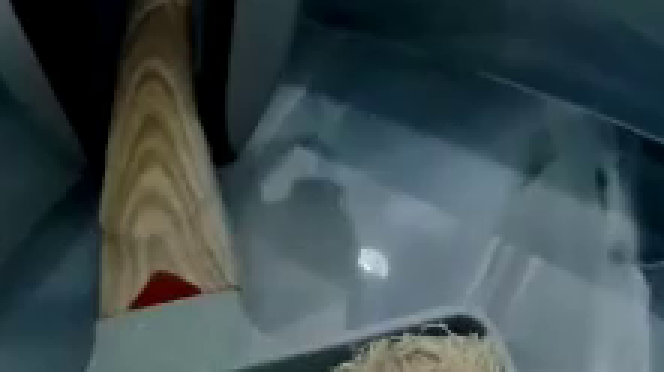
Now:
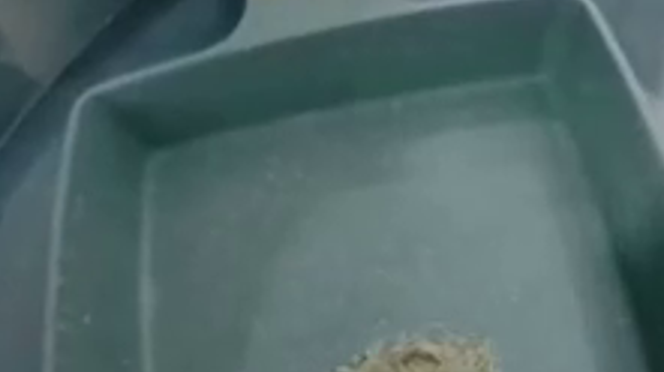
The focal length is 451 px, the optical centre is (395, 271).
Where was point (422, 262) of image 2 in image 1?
out of view
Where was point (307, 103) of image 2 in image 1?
out of view
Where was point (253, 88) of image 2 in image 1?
out of view
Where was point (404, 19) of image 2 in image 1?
[274, 370]
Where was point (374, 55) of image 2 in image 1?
out of view
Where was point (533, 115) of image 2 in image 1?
out of view
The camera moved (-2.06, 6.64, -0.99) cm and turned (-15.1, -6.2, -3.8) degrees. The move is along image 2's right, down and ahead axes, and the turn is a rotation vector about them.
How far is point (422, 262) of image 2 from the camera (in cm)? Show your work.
In image 1: out of view, so can't triangulate
Estimated depth ≈ 13.1 cm
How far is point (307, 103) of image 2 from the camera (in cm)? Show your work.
In image 1: out of view, so can't triangulate
Estimated depth ≈ 14.5 cm
